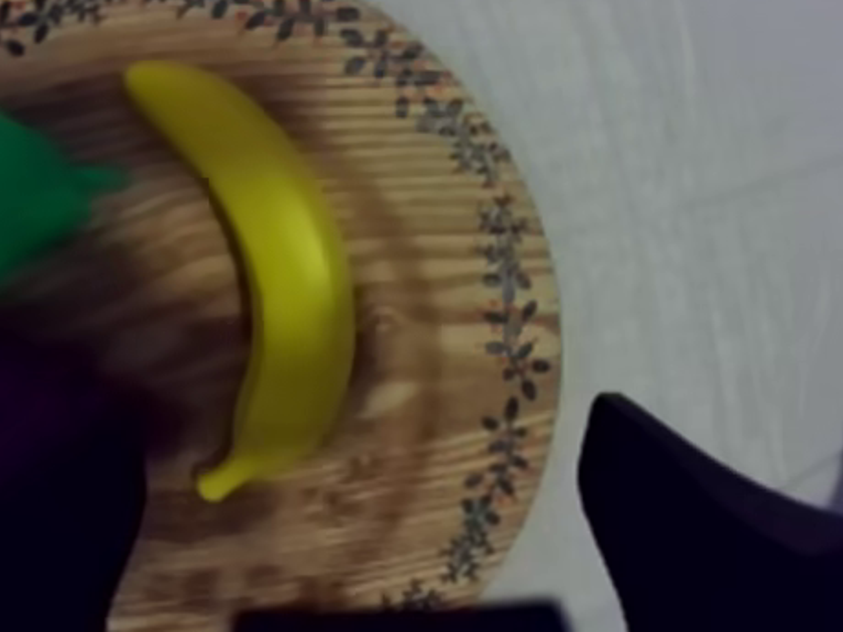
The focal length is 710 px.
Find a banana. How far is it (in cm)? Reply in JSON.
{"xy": [224, 136], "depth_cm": 22.8}
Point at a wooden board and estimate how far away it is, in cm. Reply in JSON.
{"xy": [383, 528], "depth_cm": 28.3}
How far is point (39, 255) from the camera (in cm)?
22.1
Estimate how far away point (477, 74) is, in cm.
27.9
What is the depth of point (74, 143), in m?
0.240
